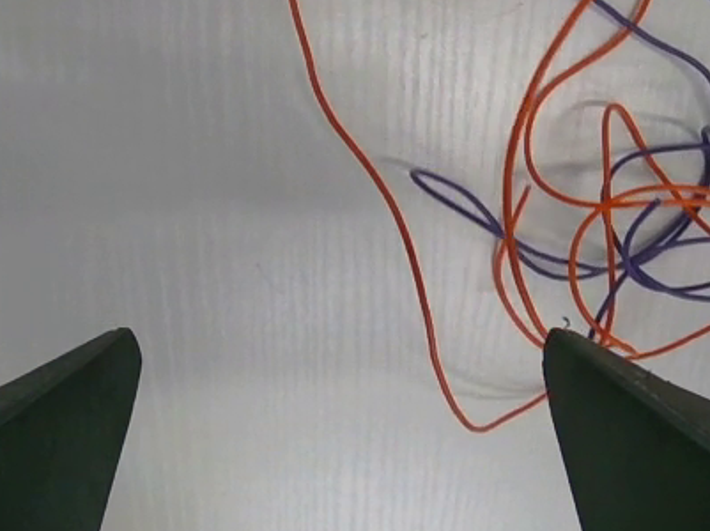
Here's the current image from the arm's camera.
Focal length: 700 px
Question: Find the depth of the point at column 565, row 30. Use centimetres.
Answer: 20.7 centimetres

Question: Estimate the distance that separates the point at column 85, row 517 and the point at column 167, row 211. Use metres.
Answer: 0.106 metres

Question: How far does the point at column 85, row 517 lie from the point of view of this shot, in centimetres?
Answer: 12.0 centimetres

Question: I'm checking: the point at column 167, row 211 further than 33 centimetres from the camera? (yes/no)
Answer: No

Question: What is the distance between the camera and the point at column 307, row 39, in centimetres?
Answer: 19.7 centimetres

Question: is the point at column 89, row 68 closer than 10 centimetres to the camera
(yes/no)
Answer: No

